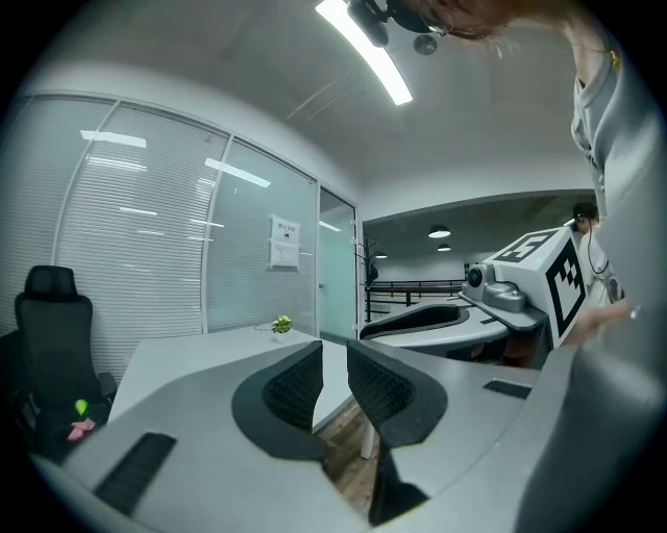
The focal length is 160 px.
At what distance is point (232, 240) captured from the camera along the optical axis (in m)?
1.072

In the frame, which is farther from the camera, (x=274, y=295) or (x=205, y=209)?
(x=274, y=295)

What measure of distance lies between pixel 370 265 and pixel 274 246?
1.454 meters

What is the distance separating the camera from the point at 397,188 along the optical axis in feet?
7.614

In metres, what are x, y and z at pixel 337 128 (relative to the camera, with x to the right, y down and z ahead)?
(0.049, -2.350, 2.184)

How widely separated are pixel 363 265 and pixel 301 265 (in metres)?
1.209

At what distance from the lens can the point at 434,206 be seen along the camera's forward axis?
6.451 ft

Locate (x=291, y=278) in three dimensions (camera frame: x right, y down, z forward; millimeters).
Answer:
(-413, 123, 1477)

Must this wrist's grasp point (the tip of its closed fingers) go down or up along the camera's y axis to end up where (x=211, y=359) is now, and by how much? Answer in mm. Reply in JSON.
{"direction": "down", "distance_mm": 380}

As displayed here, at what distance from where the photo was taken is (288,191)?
1.497 meters

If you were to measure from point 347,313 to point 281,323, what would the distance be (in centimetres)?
153.4

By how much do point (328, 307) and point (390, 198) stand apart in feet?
6.460

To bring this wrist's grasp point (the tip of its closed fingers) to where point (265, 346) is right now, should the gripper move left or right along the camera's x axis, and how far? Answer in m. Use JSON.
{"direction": "left", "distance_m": 0.392}

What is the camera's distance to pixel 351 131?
2.292 m

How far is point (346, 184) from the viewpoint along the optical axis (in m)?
2.367

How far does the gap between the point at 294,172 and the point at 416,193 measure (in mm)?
1787

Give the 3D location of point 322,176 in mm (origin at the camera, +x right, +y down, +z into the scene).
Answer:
(-156, -1194, 1929)

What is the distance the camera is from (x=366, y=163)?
107.35 inches

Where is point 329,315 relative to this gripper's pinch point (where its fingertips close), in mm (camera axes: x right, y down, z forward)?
(-64, 590, 1842)

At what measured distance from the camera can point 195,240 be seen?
0.859 m

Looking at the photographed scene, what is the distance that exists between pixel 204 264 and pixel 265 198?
0.771 meters

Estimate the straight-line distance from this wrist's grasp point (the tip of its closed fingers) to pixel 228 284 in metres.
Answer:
1.213

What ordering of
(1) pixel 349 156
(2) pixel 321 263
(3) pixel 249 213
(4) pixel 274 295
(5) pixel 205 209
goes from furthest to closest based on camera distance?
1. (1) pixel 349 156
2. (2) pixel 321 263
3. (4) pixel 274 295
4. (3) pixel 249 213
5. (5) pixel 205 209

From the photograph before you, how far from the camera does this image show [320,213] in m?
1.910

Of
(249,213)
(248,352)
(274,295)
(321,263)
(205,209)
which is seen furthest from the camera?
(321,263)

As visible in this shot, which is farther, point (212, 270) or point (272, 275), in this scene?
point (272, 275)
